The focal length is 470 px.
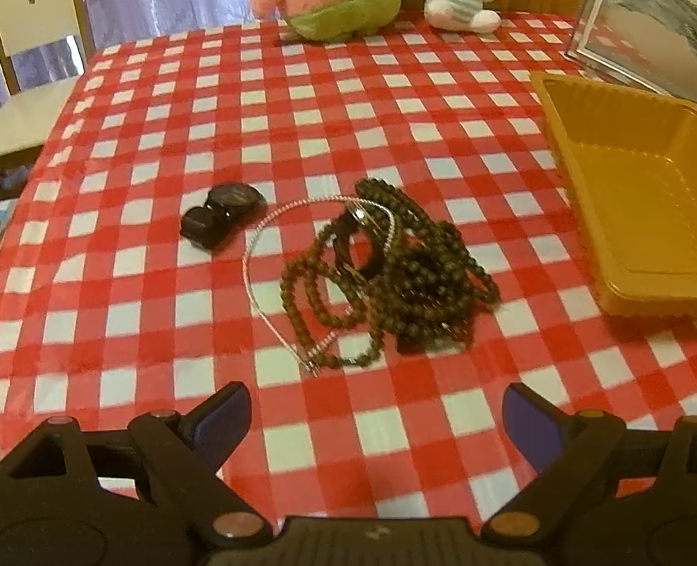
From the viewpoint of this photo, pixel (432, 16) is 54.2 cm away.
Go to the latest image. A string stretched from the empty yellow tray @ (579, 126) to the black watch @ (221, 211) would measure 35.1 cm.
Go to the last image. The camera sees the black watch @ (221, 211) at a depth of 34.7 cm.
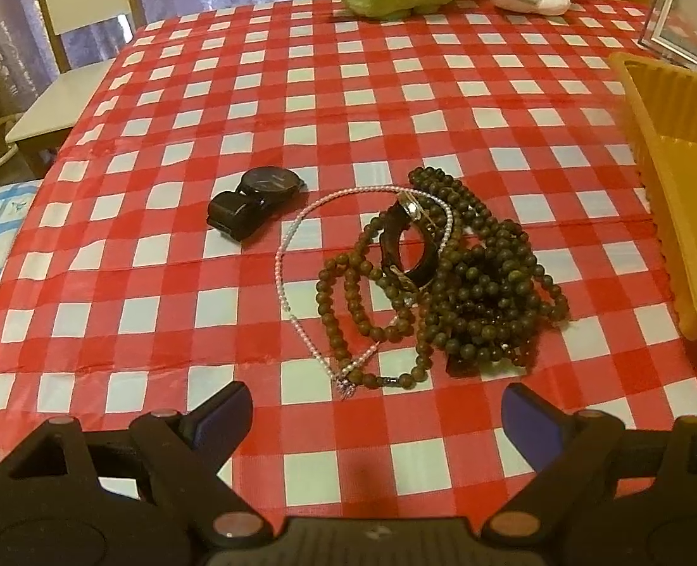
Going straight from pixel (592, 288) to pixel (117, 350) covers 29.9 cm.
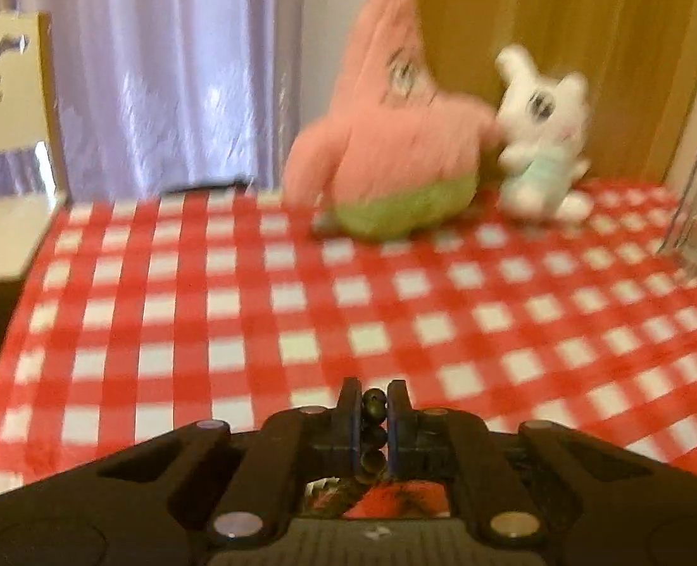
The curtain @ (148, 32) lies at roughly 106.6 cm from the camera.
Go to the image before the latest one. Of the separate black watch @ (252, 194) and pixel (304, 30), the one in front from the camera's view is the separate black watch @ (252, 194).
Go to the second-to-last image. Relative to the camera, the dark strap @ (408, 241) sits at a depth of 30.5 cm.
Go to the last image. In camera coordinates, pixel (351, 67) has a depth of 39.5 cm.
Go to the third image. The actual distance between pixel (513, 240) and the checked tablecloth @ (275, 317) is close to 25.9 cm.
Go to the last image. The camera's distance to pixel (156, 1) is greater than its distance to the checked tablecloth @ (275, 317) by 64.8 cm.
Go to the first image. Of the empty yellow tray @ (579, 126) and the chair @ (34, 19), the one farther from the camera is the chair.
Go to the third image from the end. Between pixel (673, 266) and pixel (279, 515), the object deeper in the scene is pixel (673, 266).
